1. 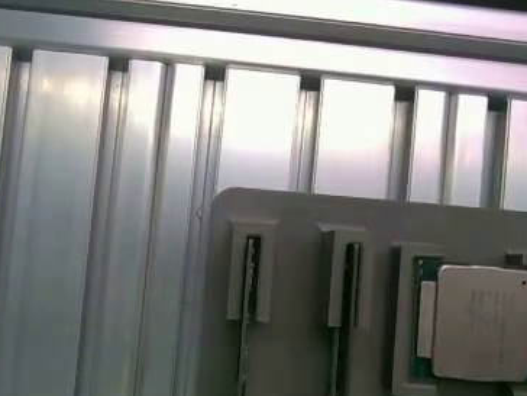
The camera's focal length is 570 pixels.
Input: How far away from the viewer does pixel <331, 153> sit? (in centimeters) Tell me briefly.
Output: Roughly 23.9 cm.
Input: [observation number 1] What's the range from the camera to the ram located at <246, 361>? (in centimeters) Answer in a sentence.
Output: That's 21.9 cm.
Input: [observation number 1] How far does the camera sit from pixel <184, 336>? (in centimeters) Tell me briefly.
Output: Estimated at 22.7 cm.
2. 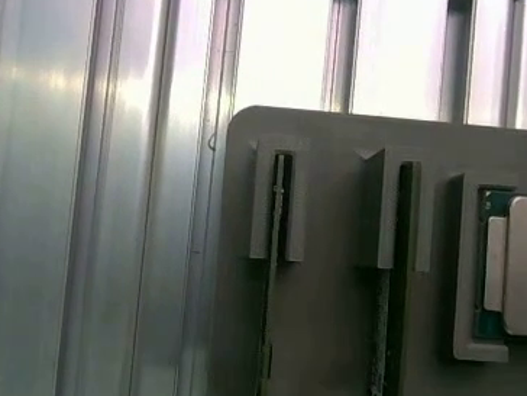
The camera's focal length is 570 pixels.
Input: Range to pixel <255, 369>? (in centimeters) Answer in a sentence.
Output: It's roughly 17.6 cm from the lens.
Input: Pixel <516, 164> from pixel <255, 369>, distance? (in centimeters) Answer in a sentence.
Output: It's about 10.8 cm.
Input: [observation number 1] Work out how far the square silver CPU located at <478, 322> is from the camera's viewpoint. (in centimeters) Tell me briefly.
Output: Approximately 21.5 cm.
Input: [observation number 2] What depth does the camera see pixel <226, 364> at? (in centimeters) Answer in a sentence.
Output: I'd estimate 17.9 cm.
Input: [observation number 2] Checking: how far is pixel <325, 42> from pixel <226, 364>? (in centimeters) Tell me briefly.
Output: Around 11.2 cm, point to point.
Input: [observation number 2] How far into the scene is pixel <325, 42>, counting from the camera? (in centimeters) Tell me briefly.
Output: Somewhere near 19.9 cm.
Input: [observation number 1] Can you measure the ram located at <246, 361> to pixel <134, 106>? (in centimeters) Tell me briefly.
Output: Around 11.3 cm.
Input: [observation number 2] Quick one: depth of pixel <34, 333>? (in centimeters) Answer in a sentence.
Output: The depth is 18.1 cm.
